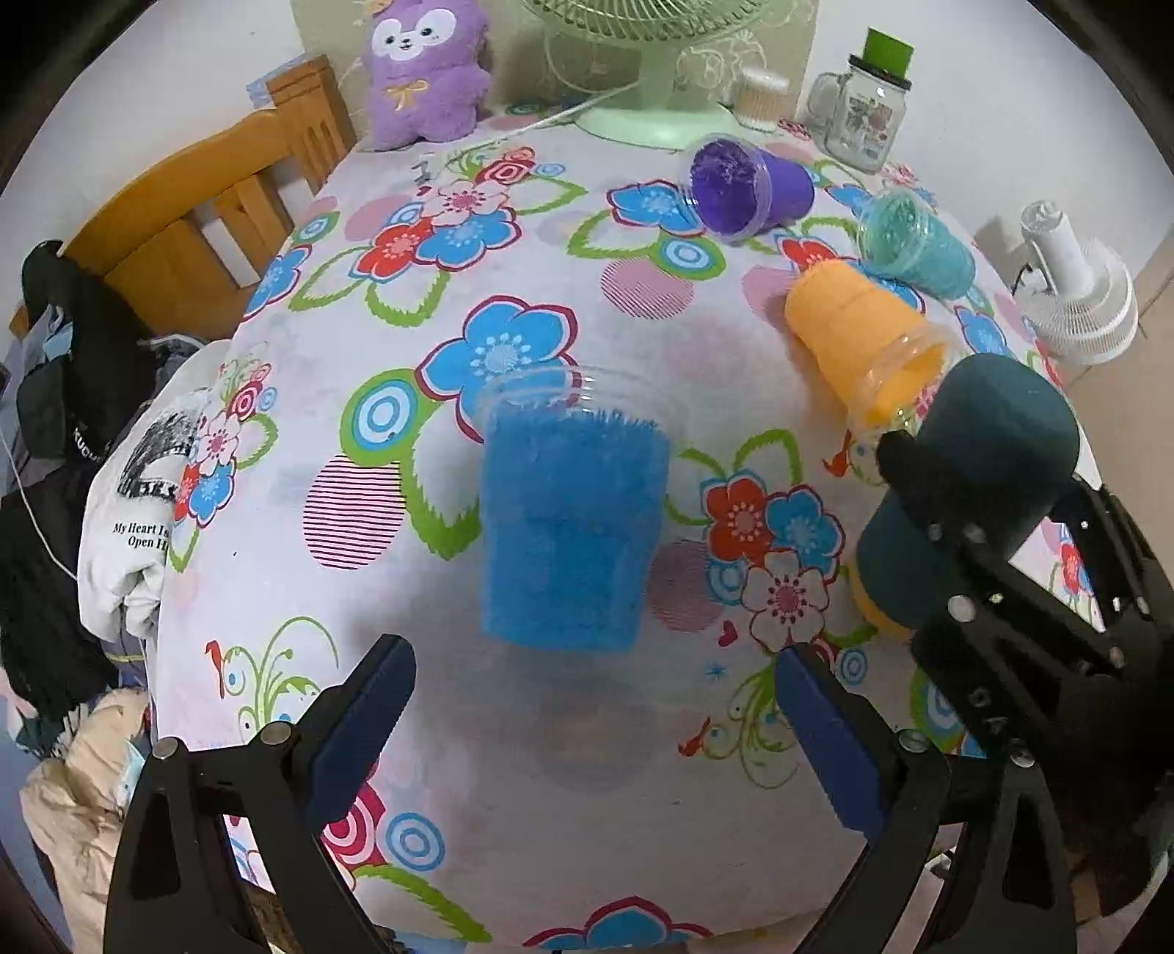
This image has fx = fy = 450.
Q: Is the blue cup near (573,514)'s width under 3.5 centimetres?
A. Yes B. No
A: B
Q: Give me the depth of the blue cup near (573,514).
A. 13.0 centimetres B. 22.0 centimetres
A: A
